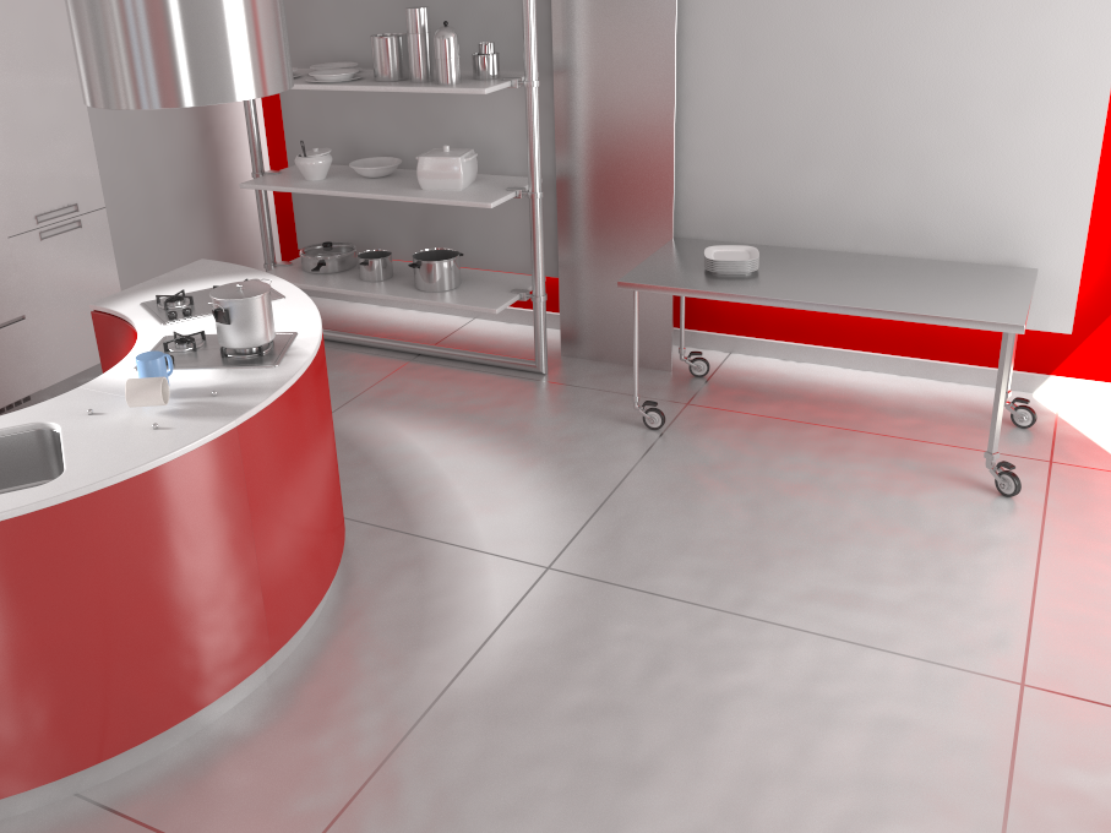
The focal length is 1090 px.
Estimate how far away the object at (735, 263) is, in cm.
461.3
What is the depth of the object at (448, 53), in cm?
489.5
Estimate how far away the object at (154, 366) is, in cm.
314.4
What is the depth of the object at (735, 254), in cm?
460.5
